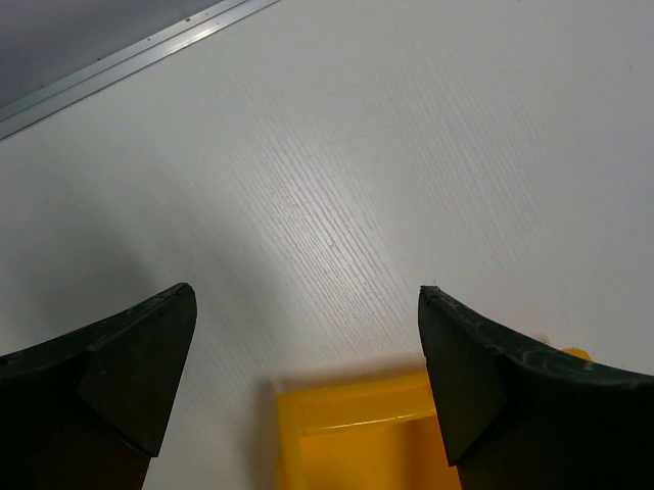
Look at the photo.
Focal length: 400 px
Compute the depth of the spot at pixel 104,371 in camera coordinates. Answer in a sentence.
The spot at pixel 104,371 lies at roughly 8.7 centimeters from the camera.
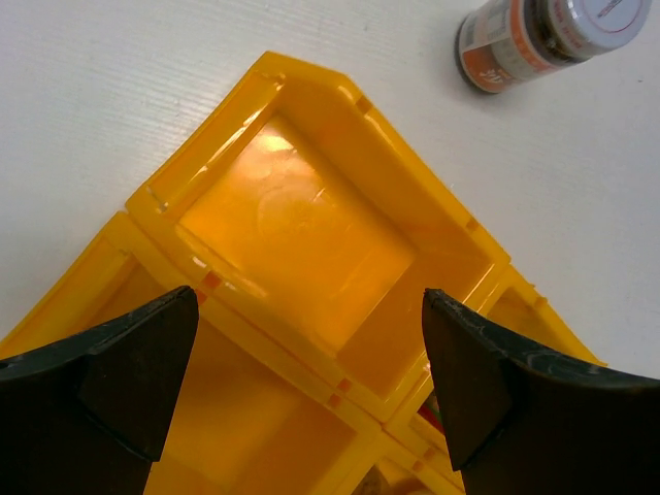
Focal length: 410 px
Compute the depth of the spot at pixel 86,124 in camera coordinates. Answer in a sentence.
The spot at pixel 86,124 lies at roughly 23.1 centimeters from the camera.
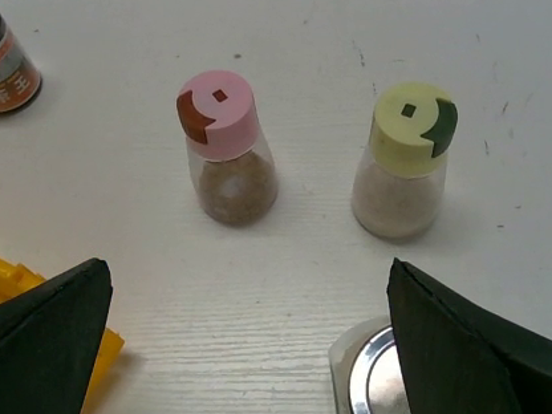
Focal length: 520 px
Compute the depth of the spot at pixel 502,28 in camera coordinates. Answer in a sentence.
The spot at pixel 502,28 lies at roughly 47.0 centimeters from the camera.
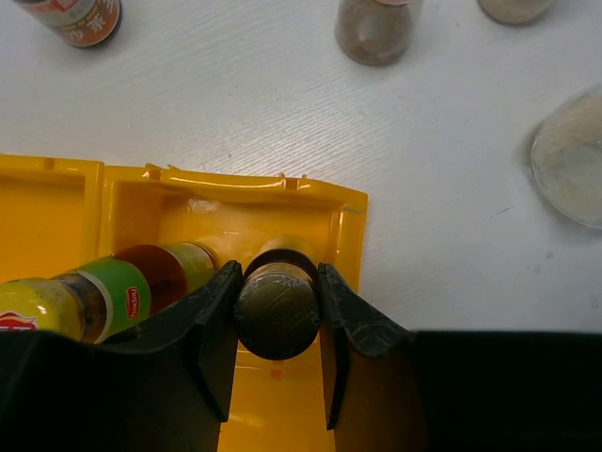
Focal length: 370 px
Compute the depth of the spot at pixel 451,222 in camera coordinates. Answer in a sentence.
The spot at pixel 451,222 lies at roughly 30.7 centimeters from the camera.
